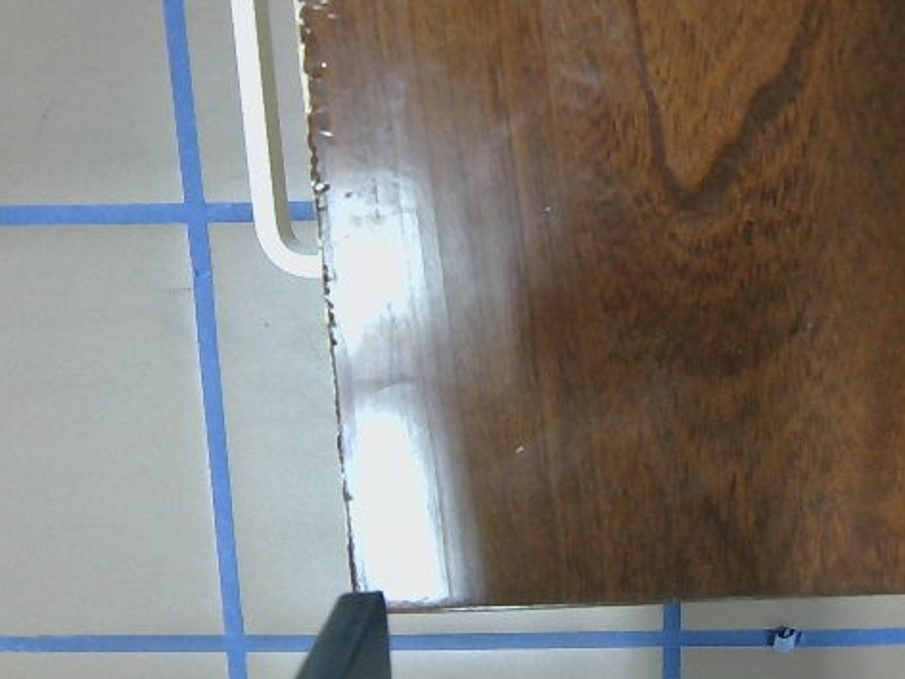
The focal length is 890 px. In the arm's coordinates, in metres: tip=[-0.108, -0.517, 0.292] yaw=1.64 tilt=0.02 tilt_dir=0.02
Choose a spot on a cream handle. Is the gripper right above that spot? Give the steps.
Cream handle: at (255, 52)
Spot straight below the gripper: (631, 452)
Gap right in the image: about -0.115 m
Gap up in the image: about 0.116 m
Image right, in the arm's axes = (cos(yaw), sin(yaw)) = (cos(1.64), sin(1.64)) = (-0.069, 0.998)
Image up, in the arm's axes = (-sin(yaw), cos(yaw)) = (-0.998, -0.069)
Move = gap right * image right + gap up * image up = -0.115 * (-0.069, 0.998) + 0.116 * (-0.998, -0.069) = (-0.108, -0.123) m
Goal = tip + move = (-0.108, -0.517) + (-0.108, -0.123) = (-0.216, -0.640) m
Length of the move = sqrt((-0.108)^2 + (-0.123)^2) = 0.164 m
Lined up (within 0.02 m)? 0.164 >= 0.02, so no
